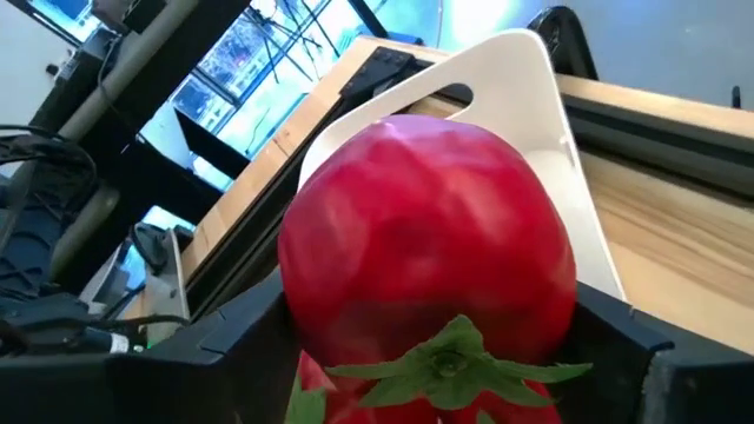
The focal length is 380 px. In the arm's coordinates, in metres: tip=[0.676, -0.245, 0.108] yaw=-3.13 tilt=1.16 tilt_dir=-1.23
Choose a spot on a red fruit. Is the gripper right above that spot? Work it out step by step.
Red fruit: pixel (430, 284)
Spot straight below the gripper: (421, 277)
Gap right in the image ≈ 0.019 m
Gap up in the image ≈ -0.022 m
Image right, in the arm's axes = (cos(yaw), sin(yaw)) = (cos(-3.13), sin(-3.13)) = (-1.000, -0.012)
Image up, in the arm's axes = (-sin(yaw), cos(yaw)) = (0.012, -1.000)
Move = gap right × image right + gap up × image up = 0.019 × (-1.000, -0.012) + (-0.022) × (0.012, -1.000) = (-0.019, 0.022) m
Target = tip + move = (0.676, -0.245) + (-0.019, 0.022) = (0.657, -0.223) m
Distance to move = √((-0.019)² + 0.022²) = 0.029 m
Lined up (within 0.02 m)? 0.029 ≥ 0.02, so no
